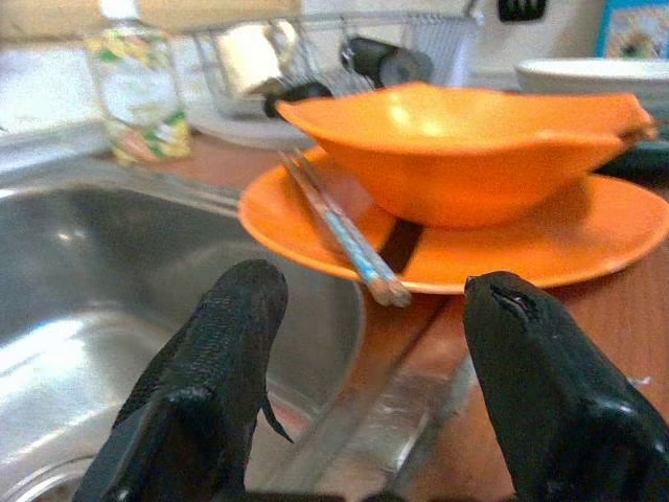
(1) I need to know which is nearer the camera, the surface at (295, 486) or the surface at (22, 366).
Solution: surface at (295, 486)
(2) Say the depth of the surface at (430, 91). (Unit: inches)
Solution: 12.5
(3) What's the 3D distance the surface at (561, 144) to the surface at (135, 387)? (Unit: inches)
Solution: 6.0
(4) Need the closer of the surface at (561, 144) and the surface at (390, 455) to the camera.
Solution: surface at (390, 455)
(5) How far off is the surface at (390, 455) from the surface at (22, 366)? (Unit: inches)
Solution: 15.3
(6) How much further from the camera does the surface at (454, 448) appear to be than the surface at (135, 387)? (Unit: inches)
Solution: 2.2
